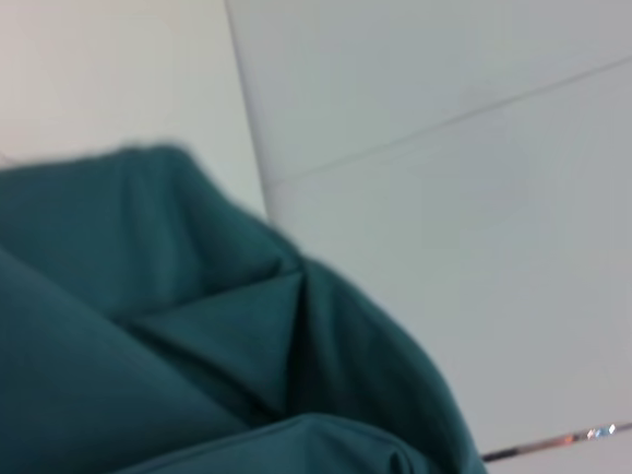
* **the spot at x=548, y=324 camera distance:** 0.670 m.
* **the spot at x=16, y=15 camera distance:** 0.404 m.
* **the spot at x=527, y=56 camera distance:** 0.767 m.
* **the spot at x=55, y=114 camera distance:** 0.410 m.
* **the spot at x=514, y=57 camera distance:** 0.771 m.
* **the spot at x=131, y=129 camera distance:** 0.506 m.
